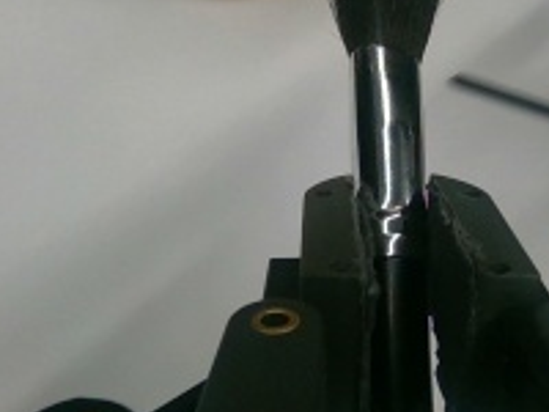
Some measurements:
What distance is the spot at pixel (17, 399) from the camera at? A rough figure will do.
Approx. 0.19 m
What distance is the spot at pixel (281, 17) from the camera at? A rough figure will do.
Approx. 0.30 m
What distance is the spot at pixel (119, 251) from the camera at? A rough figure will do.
Approx. 0.22 m
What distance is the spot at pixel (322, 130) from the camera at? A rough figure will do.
Approx. 0.27 m
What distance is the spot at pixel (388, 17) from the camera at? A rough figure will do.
Approx. 0.09 m
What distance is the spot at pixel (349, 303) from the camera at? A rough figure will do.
Approx. 0.08 m
